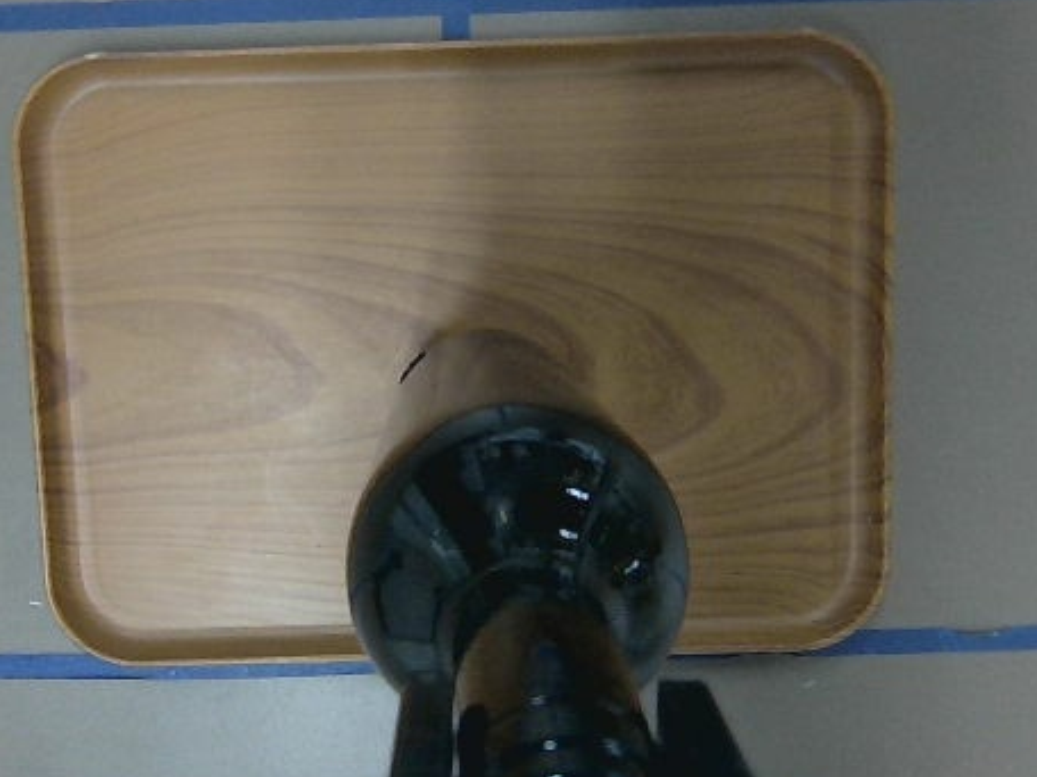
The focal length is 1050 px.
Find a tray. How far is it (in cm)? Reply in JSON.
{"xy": [421, 253], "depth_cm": 38.2}
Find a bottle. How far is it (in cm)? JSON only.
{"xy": [512, 548], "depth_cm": 19.6}
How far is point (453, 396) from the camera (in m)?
0.241
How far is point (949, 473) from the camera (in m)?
0.391
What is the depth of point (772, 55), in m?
0.374
